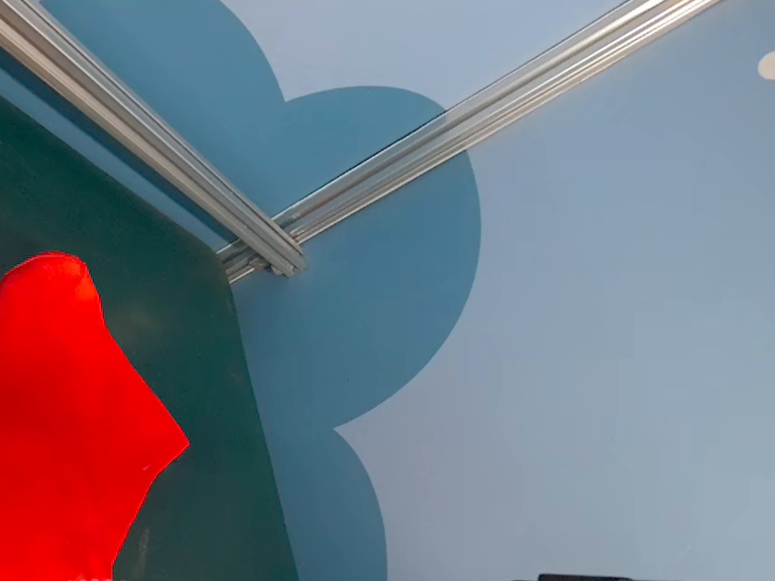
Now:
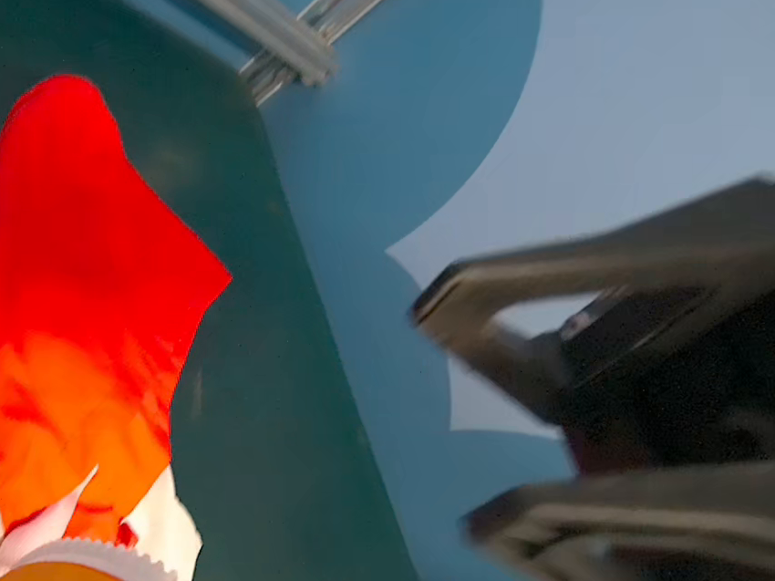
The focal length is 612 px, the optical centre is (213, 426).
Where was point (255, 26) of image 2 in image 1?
[234, 222]
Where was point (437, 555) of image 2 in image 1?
out of view
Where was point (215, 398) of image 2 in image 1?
[158, 563]
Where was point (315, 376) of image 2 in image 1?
[260, 545]
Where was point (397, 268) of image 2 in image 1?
[345, 446]
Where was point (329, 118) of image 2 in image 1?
[293, 304]
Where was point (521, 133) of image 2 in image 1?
[461, 348]
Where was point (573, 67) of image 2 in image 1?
[505, 302]
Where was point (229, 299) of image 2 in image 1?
[183, 463]
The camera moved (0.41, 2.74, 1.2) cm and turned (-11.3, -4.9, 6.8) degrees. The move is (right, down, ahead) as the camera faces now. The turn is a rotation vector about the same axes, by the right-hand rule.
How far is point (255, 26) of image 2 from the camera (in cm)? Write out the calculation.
Same point in image 1: (234, 222)
Lens distortion: small, but non-square pixels can throw off triangulation
Depth ≈ 60.3 cm
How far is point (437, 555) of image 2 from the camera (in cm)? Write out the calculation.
Same point in image 1: out of view, so can't triangulate
Depth ≈ 69.5 cm
